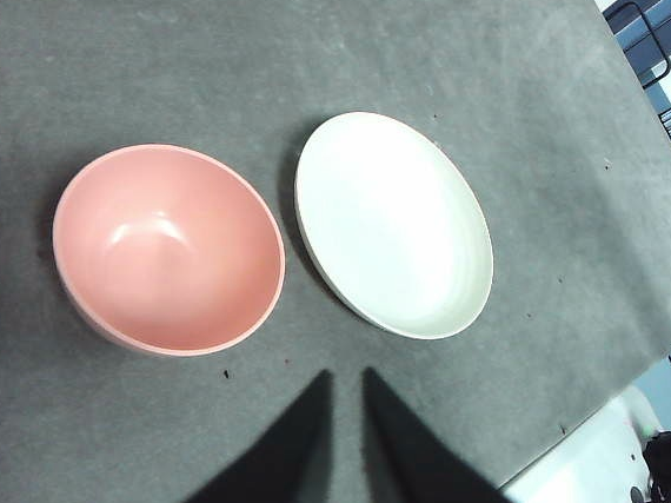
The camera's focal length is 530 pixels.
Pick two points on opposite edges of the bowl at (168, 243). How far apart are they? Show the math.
True size: about 12.5 cm
Edges: (54, 249), (283, 249)
Apparent size = 283 - 54 = 229 px
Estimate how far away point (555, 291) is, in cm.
56.3
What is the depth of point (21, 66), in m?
0.33
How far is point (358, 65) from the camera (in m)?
0.52
